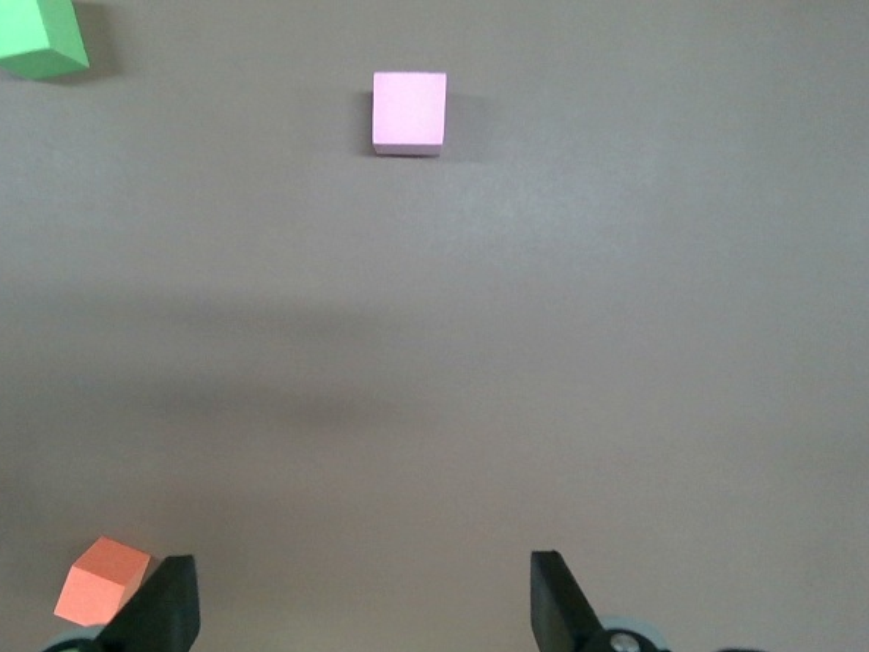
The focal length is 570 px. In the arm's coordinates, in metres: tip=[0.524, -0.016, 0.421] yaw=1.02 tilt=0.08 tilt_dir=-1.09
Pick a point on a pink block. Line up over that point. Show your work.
Pink block: pixel (408, 125)
Going straight down, the gripper lands at: (406, 335)
Error right in the image ≈ 0.006 m
Error up in the image ≈ 0.194 m
Image right, in the arm's axes = (cos(yaw), sin(yaw)) = (cos(1.02), sin(1.02)) = (0.523, 0.852)
Image up, in the arm's axes = (-sin(yaw), cos(yaw)) = (-0.852, 0.523)
Move = error right × image right + error up × image up = 0.006 × (0.523, 0.852) + 0.194 × (-0.852, 0.523) = (-0.162, 0.107) m
Target = tip + move = (0.524, -0.016) + (-0.162, 0.107) = (0.362, 0.091) m
Distance to move = √((-0.162)² + 0.107²) = 0.194 m
Lined up before moving (within 0.02 m)? 0.194 ≥ 0.02, so no
